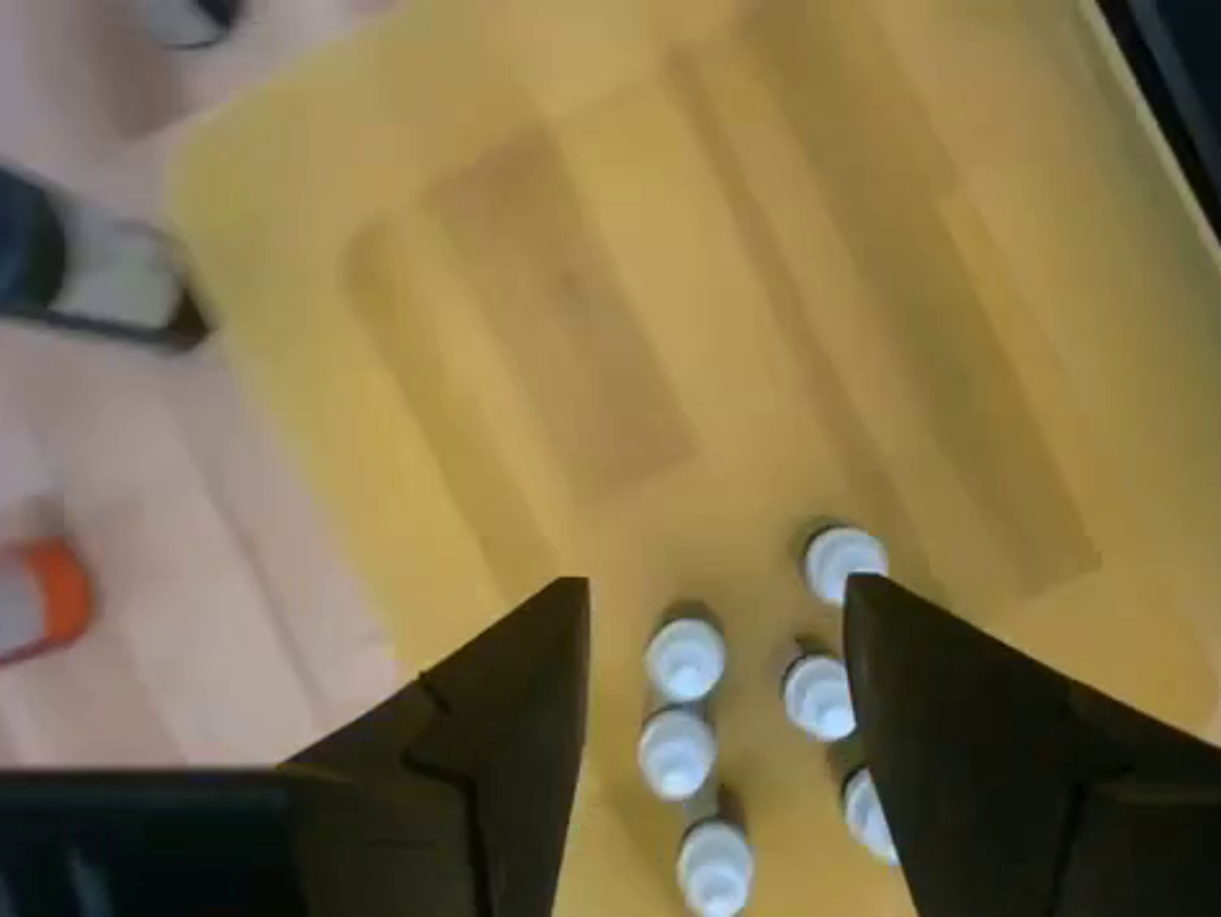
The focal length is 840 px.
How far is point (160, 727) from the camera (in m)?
0.24
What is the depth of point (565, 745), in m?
0.09
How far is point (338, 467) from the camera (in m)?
0.24
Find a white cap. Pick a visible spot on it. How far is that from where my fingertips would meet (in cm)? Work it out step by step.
Where the fingertips would meet: pixel (725, 618), depth ≈ 11.0 cm
White cap: pixel (719, 861), depth ≈ 19.6 cm
Forward = object depth − fingertip depth = 19.6 − 11.0 = 8.6 cm
Right of the fingertips ≈ 0.7 cm
Down from the fingertips ≈ 7.3 cm
Straight-line distance = √(forward² + right² + down²) = √(8.6² + 0.7² + 7.3²) = 11.3 cm
